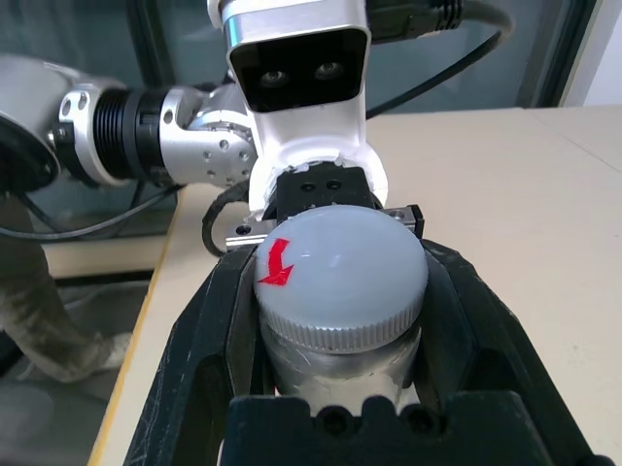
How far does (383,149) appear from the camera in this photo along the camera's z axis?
647 mm

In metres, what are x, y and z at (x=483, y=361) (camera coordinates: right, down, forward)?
(0.037, 0.027, 0.079)

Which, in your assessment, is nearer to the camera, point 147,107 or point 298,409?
point 298,409

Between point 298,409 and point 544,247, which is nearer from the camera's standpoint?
point 298,409

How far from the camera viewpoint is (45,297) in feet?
2.752

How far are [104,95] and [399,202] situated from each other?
1.203 feet

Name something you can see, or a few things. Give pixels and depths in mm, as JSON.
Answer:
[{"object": "small silver-grey bottle", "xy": [340, 367], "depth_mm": 103}]

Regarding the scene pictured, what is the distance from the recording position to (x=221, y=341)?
0.268 feet

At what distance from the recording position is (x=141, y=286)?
1227mm

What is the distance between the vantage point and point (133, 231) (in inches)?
51.58

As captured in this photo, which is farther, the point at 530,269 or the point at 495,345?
the point at 530,269

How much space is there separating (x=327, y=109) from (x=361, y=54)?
3.2cm

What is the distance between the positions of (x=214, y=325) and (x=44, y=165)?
0.778ft

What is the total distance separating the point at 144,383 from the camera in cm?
27.5

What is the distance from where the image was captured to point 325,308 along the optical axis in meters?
0.100

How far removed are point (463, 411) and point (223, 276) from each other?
0.064 m

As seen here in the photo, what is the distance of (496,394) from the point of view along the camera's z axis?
2.42 inches

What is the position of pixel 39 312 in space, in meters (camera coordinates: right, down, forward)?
(-0.581, 0.175, 0.832)
